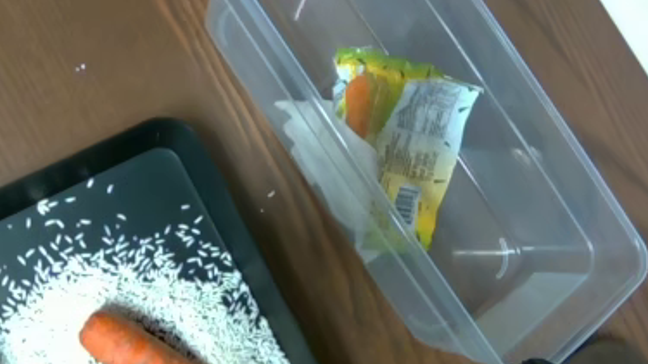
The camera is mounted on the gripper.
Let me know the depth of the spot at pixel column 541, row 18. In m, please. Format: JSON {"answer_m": 0.513}
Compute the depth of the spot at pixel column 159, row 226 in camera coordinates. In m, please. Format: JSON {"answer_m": 0.362}
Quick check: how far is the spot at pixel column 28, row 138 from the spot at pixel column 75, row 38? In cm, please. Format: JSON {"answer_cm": 7.7}
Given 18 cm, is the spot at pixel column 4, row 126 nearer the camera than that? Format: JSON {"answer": false}
